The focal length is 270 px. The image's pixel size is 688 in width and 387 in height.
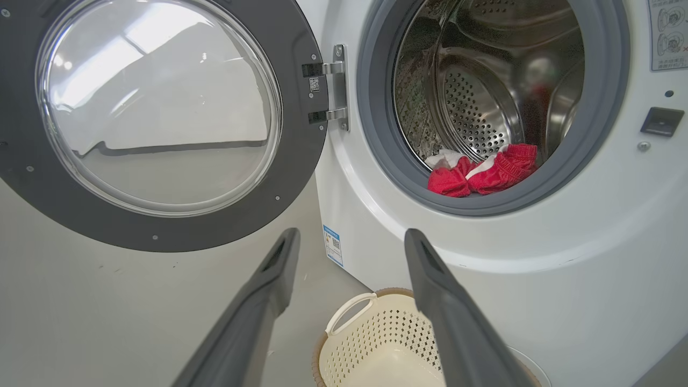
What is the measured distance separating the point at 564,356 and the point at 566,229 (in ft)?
0.56

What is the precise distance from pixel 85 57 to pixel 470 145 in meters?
0.72

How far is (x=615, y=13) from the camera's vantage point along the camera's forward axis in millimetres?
195

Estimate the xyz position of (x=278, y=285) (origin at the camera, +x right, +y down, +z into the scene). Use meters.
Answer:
(-0.018, 0.026, 0.073)

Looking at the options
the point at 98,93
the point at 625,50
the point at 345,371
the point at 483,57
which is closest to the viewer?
the point at 625,50

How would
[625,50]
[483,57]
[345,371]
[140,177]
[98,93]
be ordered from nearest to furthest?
[625,50], [98,93], [140,177], [345,371], [483,57]

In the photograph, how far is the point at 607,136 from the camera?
0.23 metres

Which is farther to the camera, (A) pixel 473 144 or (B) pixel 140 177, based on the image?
(A) pixel 473 144

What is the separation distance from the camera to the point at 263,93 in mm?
390

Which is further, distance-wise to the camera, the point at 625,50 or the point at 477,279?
the point at 477,279

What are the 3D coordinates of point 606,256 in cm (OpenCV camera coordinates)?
(26.2, 6.1, 24.7)

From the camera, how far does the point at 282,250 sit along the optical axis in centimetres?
8.5

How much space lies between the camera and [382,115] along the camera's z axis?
0.46 m

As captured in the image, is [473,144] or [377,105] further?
[473,144]

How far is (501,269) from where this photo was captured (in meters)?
0.34

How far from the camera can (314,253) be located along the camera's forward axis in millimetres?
762

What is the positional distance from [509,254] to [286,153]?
14.32 inches

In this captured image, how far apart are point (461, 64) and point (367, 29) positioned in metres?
0.33

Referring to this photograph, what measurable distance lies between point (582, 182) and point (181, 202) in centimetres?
51.6

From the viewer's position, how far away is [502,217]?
335 mm

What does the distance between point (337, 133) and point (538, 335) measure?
0.44 metres

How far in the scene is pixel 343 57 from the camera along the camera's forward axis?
429 millimetres

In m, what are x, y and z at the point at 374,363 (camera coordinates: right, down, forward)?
(0.061, 0.311, 0.475)
